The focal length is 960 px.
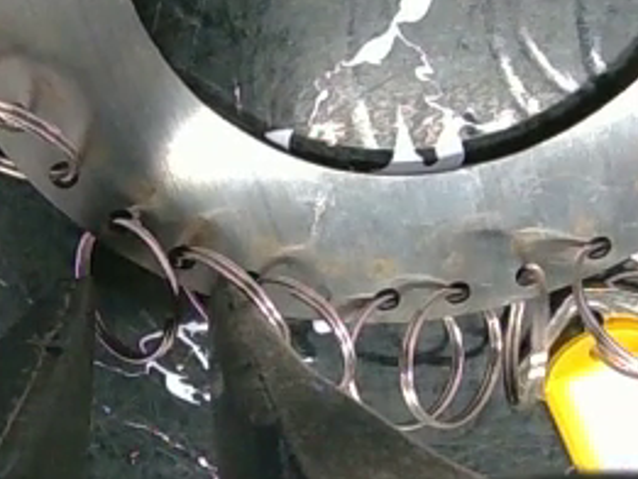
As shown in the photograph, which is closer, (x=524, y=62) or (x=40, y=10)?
(x=40, y=10)

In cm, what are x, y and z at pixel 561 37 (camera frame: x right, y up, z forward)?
(3.4, 2.9, 14.3)

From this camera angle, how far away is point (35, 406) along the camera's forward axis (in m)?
0.09

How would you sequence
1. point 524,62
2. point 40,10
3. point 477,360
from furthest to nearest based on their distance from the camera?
point 477,360 → point 524,62 → point 40,10

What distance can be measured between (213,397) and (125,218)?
36 mm

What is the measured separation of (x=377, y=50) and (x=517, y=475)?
86 mm

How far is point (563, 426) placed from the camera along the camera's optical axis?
6.84 inches

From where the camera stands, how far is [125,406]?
0.17 meters

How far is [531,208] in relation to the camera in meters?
0.15

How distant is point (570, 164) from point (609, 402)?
45 mm

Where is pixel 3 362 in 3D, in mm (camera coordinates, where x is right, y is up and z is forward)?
(-35, -14, 103)

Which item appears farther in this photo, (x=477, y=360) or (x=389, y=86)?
(x=477, y=360)

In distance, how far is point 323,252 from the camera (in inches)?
5.86

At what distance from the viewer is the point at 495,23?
14.1 cm

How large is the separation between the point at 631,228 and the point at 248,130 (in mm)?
61

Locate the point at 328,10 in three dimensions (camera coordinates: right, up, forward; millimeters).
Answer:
(1, 32, 136)

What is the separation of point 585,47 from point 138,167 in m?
0.07

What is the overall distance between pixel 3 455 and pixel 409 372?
0.10m

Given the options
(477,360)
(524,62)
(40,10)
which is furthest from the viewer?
(477,360)

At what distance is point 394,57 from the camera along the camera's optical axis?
0.14 m

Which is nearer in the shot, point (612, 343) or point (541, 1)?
point (541, 1)

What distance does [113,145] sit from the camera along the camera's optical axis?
0.13 m

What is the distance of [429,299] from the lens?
0.16 meters
